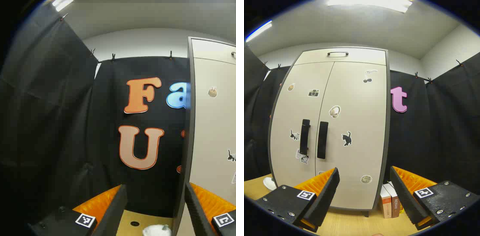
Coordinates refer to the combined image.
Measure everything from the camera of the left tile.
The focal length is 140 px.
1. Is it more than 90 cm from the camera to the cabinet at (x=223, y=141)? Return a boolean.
False
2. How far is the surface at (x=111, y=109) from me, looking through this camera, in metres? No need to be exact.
Close to 1.33 m.
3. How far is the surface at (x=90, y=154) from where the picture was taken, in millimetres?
Approximately 1306 mm.
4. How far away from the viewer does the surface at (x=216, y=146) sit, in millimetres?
Its depth is about 362 mm.
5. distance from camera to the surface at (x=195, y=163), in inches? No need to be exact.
Looks like 15 in.
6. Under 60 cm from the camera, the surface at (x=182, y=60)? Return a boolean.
False
